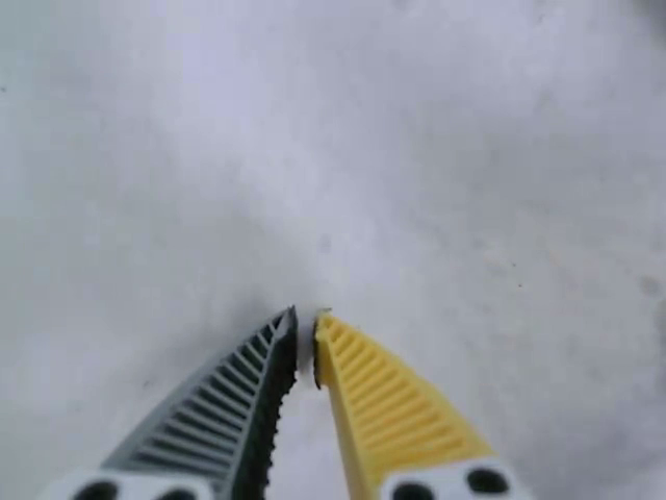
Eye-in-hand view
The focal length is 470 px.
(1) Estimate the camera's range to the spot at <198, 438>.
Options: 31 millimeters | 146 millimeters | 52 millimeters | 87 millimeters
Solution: 87 millimeters
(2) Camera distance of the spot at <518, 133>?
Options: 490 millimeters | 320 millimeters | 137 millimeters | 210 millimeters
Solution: 137 millimeters
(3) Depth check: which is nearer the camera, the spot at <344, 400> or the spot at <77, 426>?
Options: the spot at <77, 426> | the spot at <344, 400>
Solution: the spot at <344, 400>
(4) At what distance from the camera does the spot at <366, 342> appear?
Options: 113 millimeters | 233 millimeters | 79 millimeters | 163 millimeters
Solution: 113 millimeters
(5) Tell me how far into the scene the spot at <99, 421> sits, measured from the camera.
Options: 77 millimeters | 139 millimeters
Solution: 139 millimeters
